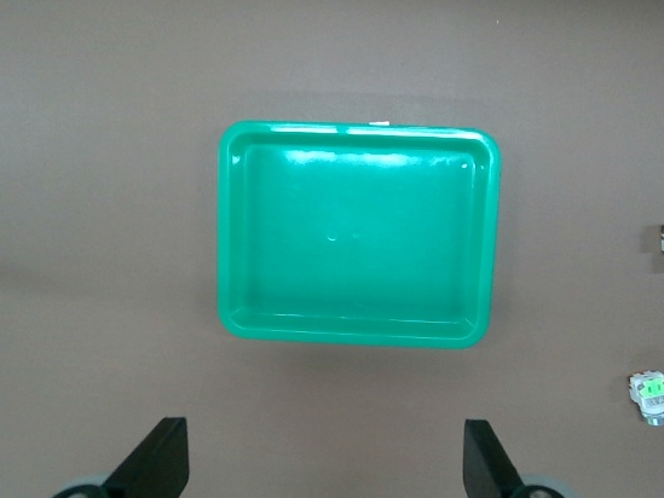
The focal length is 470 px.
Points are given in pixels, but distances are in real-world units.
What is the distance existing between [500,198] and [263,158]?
0.296 metres

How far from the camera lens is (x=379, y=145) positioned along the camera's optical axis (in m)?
0.569

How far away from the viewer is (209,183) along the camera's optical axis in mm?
595

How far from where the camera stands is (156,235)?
61.0 centimetres

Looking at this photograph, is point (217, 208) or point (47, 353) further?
point (47, 353)

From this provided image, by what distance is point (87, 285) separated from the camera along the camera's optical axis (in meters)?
0.627

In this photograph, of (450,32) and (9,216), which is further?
(9,216)

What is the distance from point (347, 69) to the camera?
1.844ft

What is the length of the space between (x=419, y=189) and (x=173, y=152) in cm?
30.8

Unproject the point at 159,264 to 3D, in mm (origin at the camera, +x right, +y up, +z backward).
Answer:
(-222, -19, -614)

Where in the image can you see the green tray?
(357, 134)

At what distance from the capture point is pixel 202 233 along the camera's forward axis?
0.604 meters

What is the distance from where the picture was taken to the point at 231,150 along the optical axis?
1.840 ft

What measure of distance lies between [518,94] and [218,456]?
0.607 m

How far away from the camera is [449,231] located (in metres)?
0.576

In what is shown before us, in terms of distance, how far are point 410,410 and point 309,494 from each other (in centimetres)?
18.5

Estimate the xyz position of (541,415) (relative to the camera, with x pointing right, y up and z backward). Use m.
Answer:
(0.273, -0.217, -0.594)

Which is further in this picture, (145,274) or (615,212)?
(145,274)
